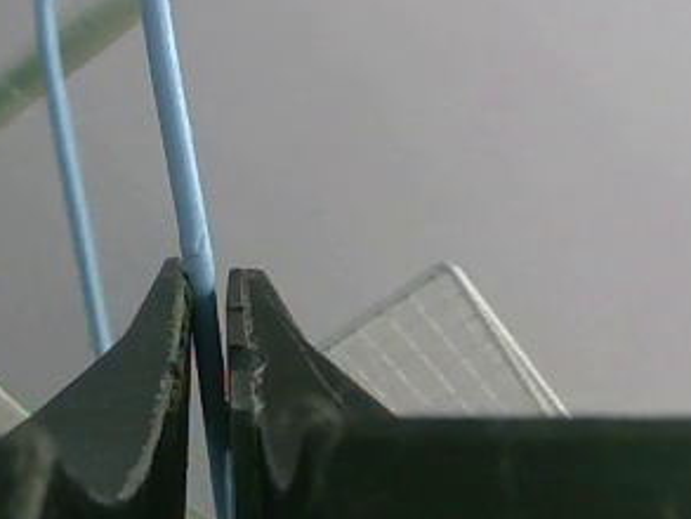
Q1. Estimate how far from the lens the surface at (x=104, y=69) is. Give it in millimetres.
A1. 624 millimetres

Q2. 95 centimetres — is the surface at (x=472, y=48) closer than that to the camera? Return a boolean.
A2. true

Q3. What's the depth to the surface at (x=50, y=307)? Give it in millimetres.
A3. 656 millimetres

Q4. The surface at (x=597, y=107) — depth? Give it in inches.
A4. 24.3 inches

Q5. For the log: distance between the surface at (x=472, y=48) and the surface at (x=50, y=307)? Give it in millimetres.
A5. 346 millimetres

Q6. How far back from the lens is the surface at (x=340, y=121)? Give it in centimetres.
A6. 62.5 centimetres

